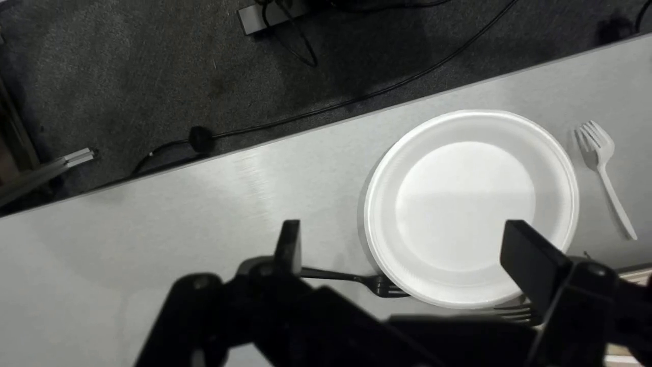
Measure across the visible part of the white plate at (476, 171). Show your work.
Real span ≈ 22.5 cm
Edge pixels: (391, 279), (549, 133)
Span in the image = √((549 − 391)² + (279 − 133)²) = 215 px
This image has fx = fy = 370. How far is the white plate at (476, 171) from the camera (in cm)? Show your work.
Distance from the camera = focal length × real span / span in the image = 370 × 22.5 / 215 = 38.7 cm
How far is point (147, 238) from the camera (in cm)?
45.7
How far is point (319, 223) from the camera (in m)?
0.440
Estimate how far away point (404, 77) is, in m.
1.165
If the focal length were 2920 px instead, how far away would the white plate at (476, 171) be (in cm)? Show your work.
Distance from the camera = focal length × real span / span in the image = 2920 × 22.5 / 215 = 305.6 cm
